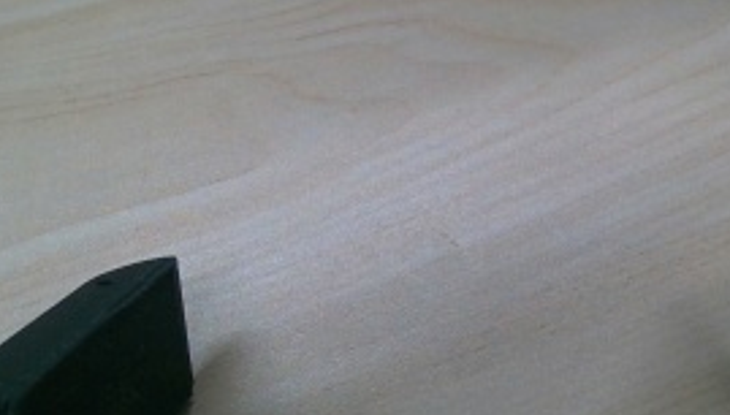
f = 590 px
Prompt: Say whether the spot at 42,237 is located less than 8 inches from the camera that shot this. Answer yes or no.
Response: Yes.

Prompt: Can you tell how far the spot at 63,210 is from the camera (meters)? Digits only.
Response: 0.146

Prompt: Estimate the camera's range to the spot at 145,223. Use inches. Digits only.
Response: 5.6

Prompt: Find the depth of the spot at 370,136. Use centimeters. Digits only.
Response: 15.2

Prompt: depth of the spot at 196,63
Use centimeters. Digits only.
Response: 16.9

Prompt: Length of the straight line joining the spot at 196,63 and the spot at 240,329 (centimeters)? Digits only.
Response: 8.1

